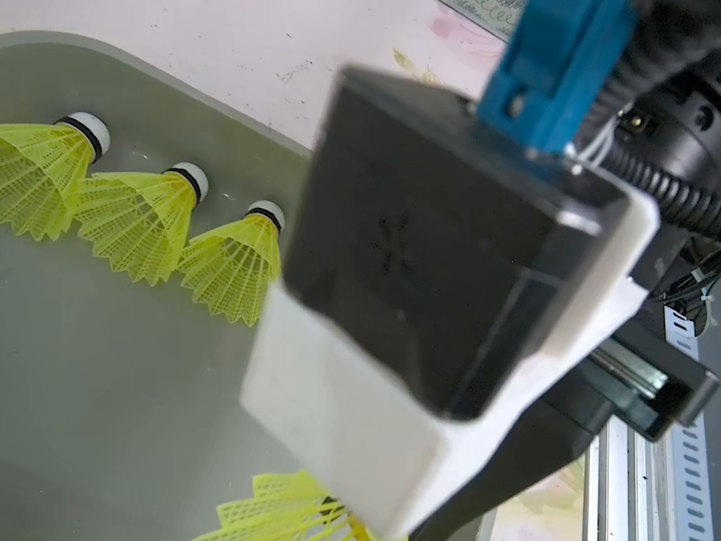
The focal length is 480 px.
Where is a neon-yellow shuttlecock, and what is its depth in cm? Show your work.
Location: (10, 160)
Edges: (23, 124), (36, 239)
Span in pixels = √((36 − 23)² + (239 − 124)²) = 116 px
True span ≈ 6.1 cm
Distance from the camera = focal length × true span / span in pixels = 480 × 6.1 / 116 = 25.2 cm
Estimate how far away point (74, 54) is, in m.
0.28
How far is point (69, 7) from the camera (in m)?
0.35
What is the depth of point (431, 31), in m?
0.51
